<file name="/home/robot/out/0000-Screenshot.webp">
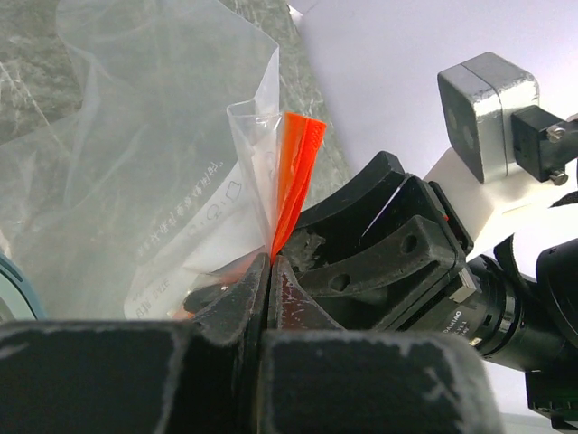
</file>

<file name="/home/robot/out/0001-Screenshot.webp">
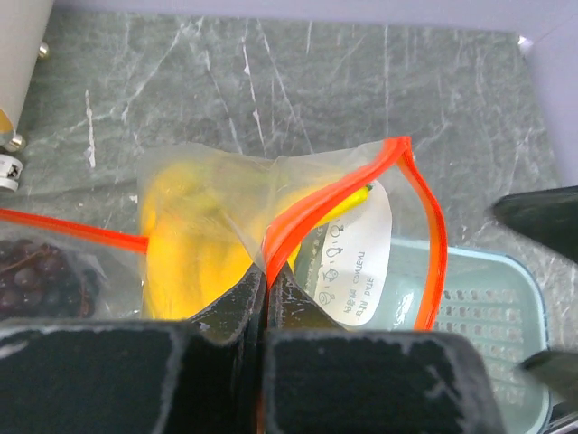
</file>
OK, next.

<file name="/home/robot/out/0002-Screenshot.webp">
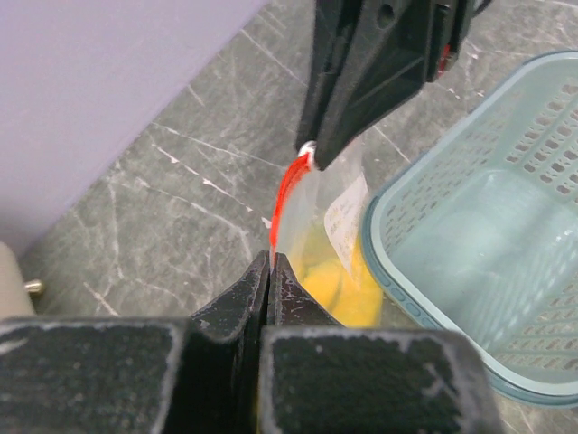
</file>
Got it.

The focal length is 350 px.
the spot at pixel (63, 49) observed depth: 43.7 centimetres
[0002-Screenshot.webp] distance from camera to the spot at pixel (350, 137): 20.3 centimetres
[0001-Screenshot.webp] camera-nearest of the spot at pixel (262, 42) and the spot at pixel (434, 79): The spot at pixel (262, 42)
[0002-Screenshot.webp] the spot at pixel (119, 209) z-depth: 53.9 centimetres
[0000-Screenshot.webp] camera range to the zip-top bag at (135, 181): 41.0 centimetres
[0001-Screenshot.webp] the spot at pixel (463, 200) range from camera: 61.3 centimetres
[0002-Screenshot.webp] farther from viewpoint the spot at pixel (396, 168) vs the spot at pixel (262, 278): The spot at pixel (396, 168)
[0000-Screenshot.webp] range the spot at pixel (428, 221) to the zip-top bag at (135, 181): 35.8 centimetres
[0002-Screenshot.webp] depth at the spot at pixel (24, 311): 40.7 centimetres
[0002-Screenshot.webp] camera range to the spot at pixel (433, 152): 31.0 centimetres
